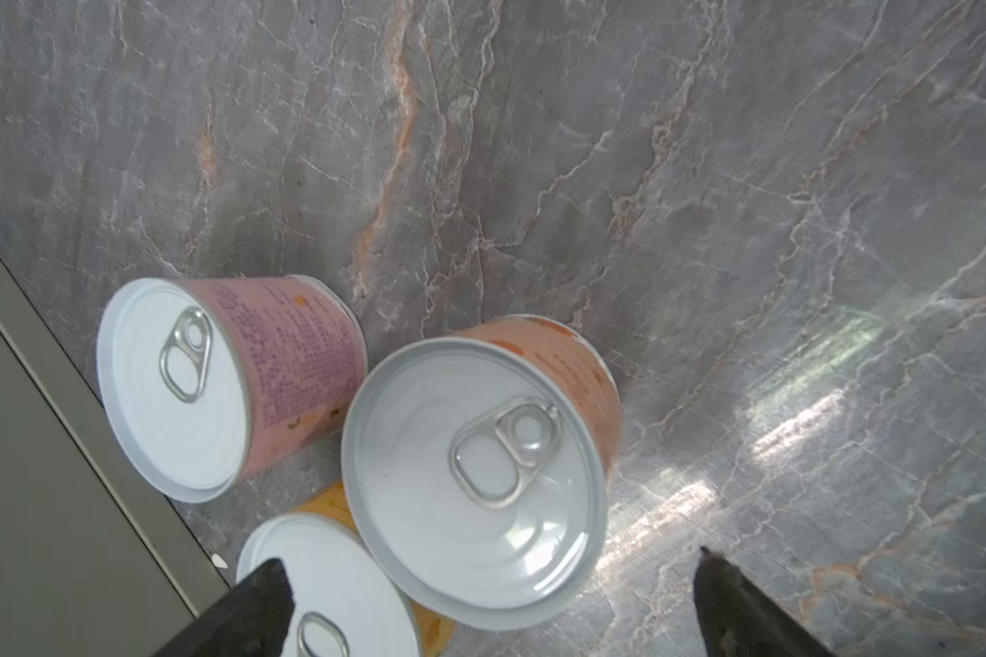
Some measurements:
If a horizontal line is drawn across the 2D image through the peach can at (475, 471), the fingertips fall below it.
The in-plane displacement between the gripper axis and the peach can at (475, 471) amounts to 0.4 cm left and 0.6 cm up.
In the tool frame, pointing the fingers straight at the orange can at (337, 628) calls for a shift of 5.2 cm left and 5.6 cm down.
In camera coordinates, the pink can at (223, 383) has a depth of 14.2 cm.
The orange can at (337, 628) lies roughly 8.1 cm from the fingertips.
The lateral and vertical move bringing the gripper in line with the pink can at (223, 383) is 9.2 cm left and 1.4 cm up.
